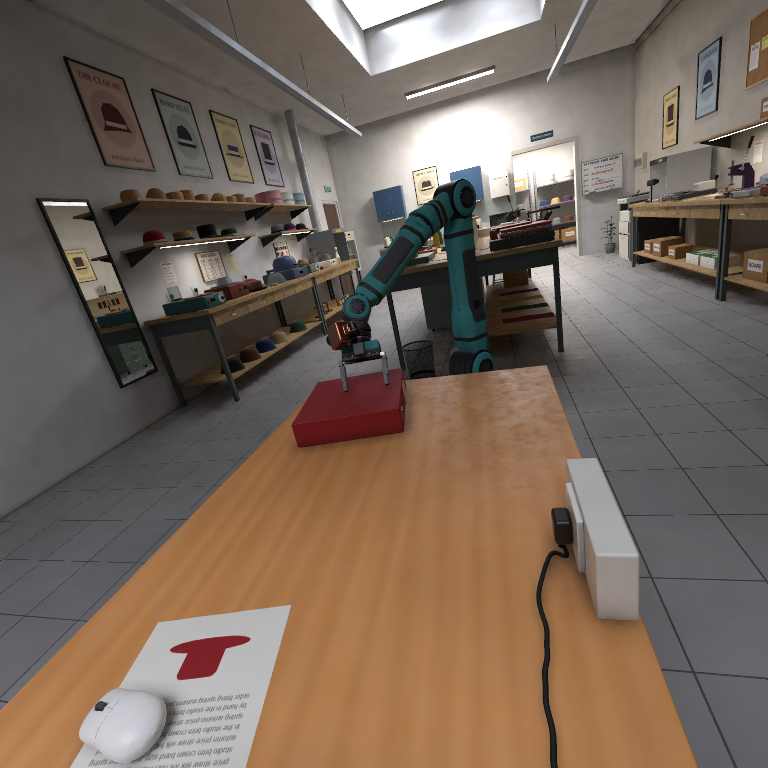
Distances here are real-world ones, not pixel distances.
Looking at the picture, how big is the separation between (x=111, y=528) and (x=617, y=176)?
9.214 m

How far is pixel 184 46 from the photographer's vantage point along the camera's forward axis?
4.146 meters

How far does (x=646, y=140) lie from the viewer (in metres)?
6.905

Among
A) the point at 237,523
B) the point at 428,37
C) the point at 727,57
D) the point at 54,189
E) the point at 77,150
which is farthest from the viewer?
the point at 428,37

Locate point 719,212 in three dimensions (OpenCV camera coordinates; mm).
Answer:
(2963, -1515, 3644)

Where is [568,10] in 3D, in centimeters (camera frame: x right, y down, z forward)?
(232.2, -470.0, 519.2)

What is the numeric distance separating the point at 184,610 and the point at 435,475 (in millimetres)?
489

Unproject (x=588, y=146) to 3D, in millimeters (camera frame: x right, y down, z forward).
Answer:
(3773, -4381, 7611)

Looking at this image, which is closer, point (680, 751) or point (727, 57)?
point (680, 751)

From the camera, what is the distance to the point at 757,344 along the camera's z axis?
9.080 ft

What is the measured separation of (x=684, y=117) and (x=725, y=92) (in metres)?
1.066

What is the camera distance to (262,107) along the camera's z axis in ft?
20.479

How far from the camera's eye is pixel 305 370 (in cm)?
443.6

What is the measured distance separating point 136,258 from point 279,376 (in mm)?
1674

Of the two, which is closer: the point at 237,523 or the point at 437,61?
the point at 237,523

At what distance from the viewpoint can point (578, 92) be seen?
735.1 cm

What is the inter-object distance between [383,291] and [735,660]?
52.73 inches

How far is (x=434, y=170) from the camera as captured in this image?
833.0 centimetres

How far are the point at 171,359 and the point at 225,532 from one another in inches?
147.42

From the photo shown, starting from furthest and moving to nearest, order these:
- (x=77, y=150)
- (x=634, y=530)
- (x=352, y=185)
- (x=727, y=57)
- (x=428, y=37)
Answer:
1. (x=352, y=185)
2. (x=428, y=37)
3. (x=727, y=57)
4. (x=77, y=150)
5. (x=634, y=530)

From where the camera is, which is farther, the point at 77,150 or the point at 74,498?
the point at 77,150

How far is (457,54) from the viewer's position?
19.110 ft

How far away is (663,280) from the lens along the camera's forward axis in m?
4.979
